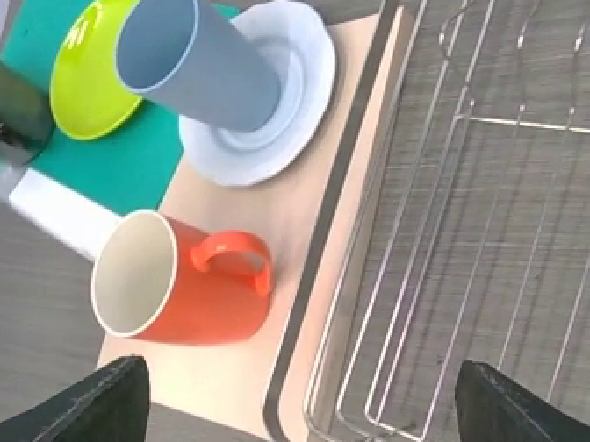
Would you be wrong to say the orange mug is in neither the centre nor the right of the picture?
no
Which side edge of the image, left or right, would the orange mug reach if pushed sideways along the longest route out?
right
